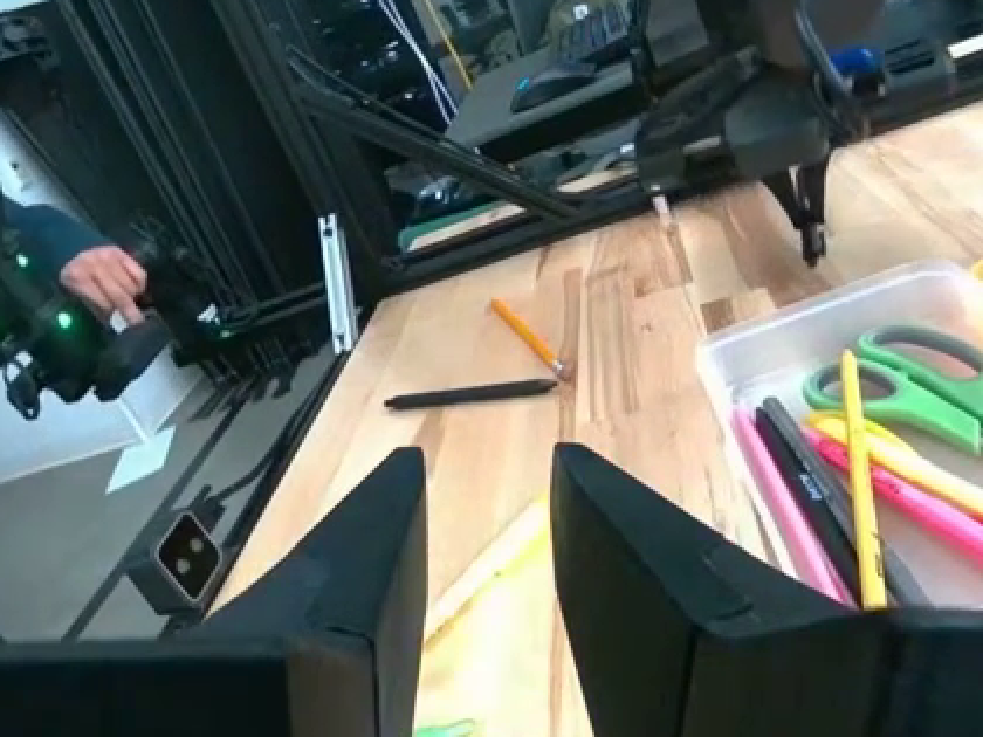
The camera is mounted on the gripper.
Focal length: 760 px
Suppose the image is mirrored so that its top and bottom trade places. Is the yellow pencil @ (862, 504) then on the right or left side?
right
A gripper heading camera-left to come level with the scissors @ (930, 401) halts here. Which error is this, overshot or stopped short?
overshot
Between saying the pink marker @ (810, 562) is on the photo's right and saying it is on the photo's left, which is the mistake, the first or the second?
the second
